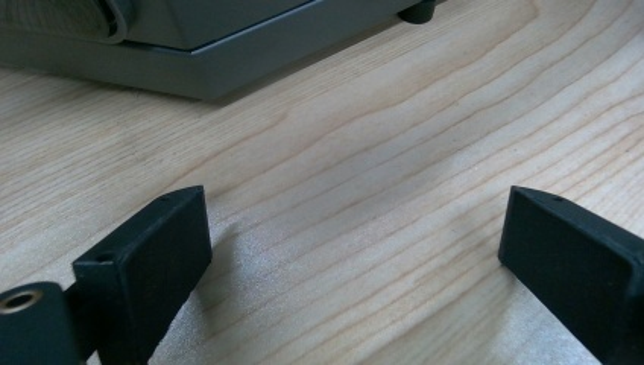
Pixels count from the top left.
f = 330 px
does pixel <161, 190> sit further than 0.04 metres away from the lens
Write 1 for yes and 0 for no.
1
Less than 0.12 metres between the lens and pixel <429, 333>? Write 1 for yes and 0 for no.
1
Is pixel <473, 326> located more distant from the camera compared to pixel <339, 154>? Write 1 for yes and 0 for no.
0
Checking: how far is pixel <90, 41> from my camera right now? Tell me briefly.
Judging by eye, pixel <90, 41> is 0.087 metres from the camera.
What's the 3D distance pixel <90, 41> to pixel <429, 333>? Use a full sentence.
A straight line from pixel <90, 41> to pixel <429, 333> would be 0.114 metres long.
Compute the depth of pixel <82, 22> in camera coordinates. Tell me briefly.
In camera coordinates, pixel <82, 22> has a depth of 0.076 metres.
How far back from the lens is pixel <222, 241>? Tell me briefly.
Pixel <222, 241> appears at a camera distance of 0.088 metres.
What is the distance between pixel <222, 241> and pixel <161, 190>, measured point to point? Tell me briefly.
Pixel <222, 241> and pixel <161, 190> are 0.025 metres apart.
